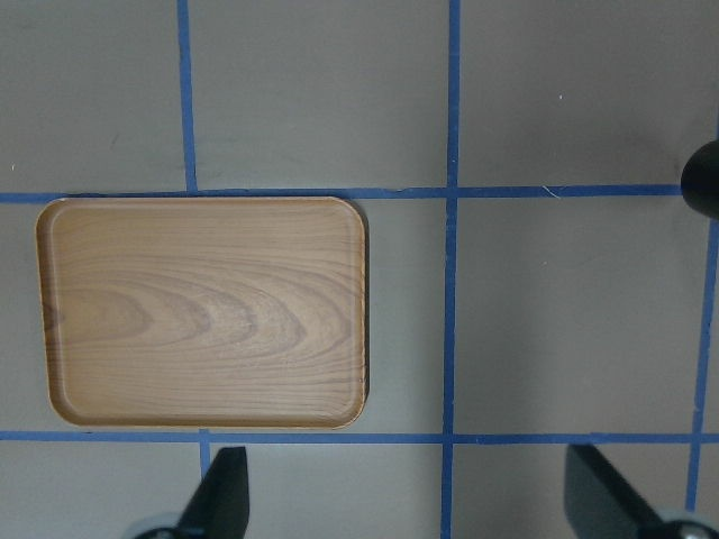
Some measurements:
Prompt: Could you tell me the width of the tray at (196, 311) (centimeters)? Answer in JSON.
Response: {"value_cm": 31.2}

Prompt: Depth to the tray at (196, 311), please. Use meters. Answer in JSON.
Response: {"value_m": 0.504}

